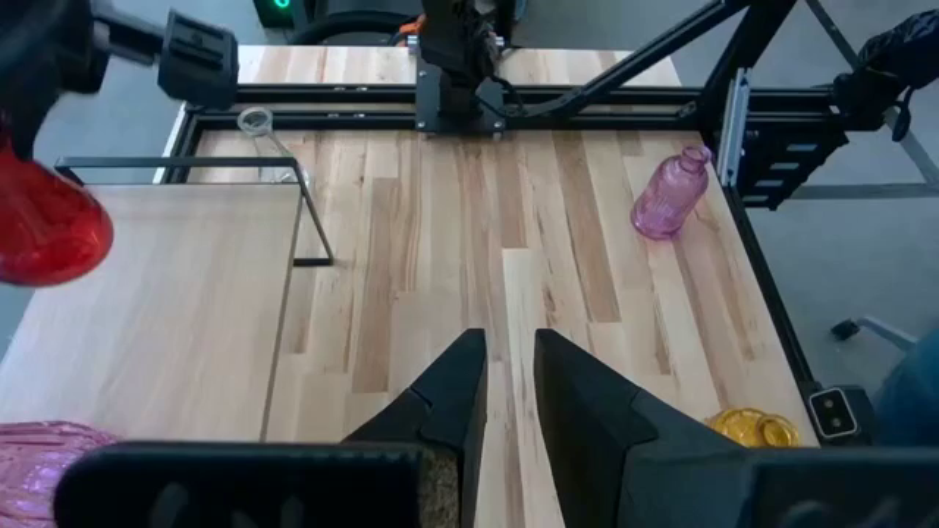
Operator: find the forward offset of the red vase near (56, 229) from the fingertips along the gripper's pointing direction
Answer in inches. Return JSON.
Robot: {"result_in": 6.5}
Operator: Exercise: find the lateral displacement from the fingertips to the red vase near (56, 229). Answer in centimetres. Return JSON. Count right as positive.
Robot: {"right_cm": -25.1}
